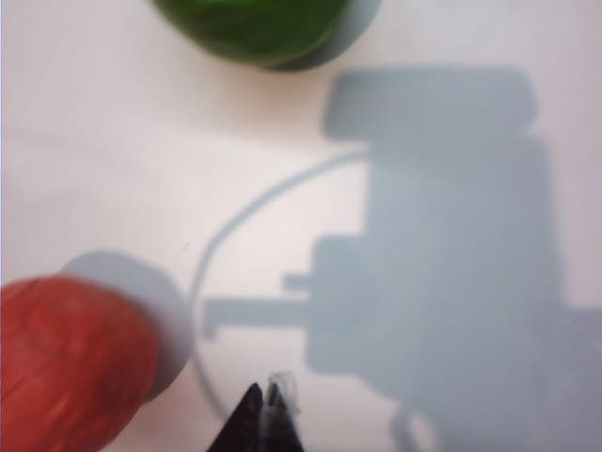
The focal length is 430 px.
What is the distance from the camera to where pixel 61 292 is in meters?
0.164

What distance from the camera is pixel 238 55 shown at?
12.5cm

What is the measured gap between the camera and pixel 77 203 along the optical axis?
18.7 centimetres

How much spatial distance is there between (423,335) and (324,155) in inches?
3.50

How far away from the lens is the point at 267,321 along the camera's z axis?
19.1 centimetres

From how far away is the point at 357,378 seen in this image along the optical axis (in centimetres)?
19.2

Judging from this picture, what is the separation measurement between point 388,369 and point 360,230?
64mm

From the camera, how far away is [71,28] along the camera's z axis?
0.173 meters

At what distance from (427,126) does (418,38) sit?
3.4 cm

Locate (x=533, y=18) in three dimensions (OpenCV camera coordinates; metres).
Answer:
(0.087, -0.079, 0.164)

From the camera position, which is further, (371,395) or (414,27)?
(371,395)

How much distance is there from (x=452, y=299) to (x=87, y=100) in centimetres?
17.5

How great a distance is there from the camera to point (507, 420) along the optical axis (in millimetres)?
191

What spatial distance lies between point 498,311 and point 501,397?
0.131 feet

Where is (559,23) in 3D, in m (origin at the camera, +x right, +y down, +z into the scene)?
(0.097, -0.077, 0.164)

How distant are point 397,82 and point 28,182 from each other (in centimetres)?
16.2

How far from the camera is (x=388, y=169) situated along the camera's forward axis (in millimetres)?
176

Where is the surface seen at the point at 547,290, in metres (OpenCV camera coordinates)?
(0.102, 0.028, 0.181)

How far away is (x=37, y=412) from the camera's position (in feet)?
0.437

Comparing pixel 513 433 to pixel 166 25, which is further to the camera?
pixel 513 433

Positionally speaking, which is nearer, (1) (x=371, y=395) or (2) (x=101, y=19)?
(2) (x=101, y=19)
